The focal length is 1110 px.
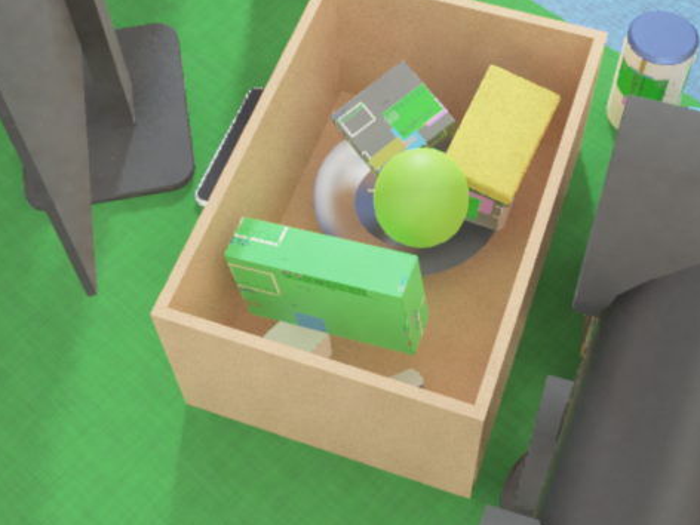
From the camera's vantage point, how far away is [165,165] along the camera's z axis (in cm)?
110.5

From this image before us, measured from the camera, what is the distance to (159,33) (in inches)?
46.97

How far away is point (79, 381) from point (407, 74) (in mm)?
401

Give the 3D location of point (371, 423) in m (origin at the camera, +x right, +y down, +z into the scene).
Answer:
(0.017, 0.125, 0.869)

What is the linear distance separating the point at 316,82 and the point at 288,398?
327 millimetres

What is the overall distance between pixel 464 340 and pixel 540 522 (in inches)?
22.85

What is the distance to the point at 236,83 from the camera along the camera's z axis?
116.7cm

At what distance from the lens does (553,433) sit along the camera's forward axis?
758 millimetres

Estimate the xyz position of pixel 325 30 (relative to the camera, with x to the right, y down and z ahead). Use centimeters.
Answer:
(-2.3, -21.6, 103.4)

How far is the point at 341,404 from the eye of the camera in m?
0.856

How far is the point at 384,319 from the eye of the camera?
2.954 ft

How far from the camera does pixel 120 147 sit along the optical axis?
1.118 metres

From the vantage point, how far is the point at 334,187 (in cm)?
107.9

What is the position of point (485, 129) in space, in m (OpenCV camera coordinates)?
(0.117, -0.115, 0.962)

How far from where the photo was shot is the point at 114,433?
3.199 feet

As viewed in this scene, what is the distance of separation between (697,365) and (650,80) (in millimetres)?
665
